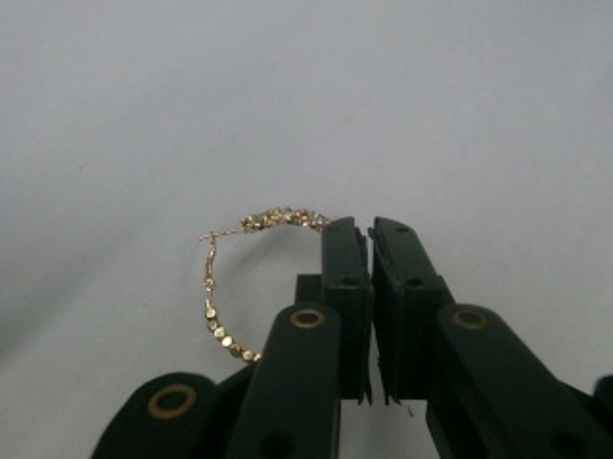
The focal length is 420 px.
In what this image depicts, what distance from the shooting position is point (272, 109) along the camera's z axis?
5.77 inches

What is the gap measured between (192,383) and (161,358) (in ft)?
0.194

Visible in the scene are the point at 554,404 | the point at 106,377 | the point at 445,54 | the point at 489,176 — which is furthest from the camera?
the point at 445,54

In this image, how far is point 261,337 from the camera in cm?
11.6

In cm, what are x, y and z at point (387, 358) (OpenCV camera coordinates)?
(1.6, 2.6, 8.3)

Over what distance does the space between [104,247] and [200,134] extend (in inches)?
1.88

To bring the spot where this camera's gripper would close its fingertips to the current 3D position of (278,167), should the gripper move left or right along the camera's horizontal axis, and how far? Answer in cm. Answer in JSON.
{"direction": "left", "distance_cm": 2.3}

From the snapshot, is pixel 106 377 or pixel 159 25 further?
pixel 159 25

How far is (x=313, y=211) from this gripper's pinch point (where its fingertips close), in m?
0.025

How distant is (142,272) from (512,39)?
160 millimetres

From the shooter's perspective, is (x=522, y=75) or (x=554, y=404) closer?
(x=554, y=404)

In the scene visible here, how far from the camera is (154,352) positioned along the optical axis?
11.6cm

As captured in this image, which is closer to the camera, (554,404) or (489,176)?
(554,404)

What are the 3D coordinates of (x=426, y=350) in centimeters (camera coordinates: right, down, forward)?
(2.2, 2.3, 7.7)

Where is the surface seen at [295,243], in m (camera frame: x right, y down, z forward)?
(-0.003, 0.004, 0.127)

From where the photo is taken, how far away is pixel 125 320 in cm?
11.9

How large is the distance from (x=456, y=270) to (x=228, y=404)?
0.084 metres

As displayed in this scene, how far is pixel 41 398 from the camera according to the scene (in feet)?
0.367

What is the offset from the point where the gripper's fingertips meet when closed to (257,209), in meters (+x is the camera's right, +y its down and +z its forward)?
(-0.029, -0.014, 0.019)

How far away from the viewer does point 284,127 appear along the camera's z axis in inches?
5.66

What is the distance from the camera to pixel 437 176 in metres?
0.136

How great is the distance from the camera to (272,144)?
14.1cm

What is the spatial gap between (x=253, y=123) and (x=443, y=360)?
0.105 m

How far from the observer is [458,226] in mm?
129

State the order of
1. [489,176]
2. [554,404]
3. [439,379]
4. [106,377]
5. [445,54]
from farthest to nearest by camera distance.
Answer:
[445,54] > [489,176] > [106,377] > [439,379] > [554,404]

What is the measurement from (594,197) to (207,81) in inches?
5.47

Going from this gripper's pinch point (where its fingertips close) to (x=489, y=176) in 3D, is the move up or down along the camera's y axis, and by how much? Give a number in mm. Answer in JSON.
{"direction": "up", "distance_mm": 25}
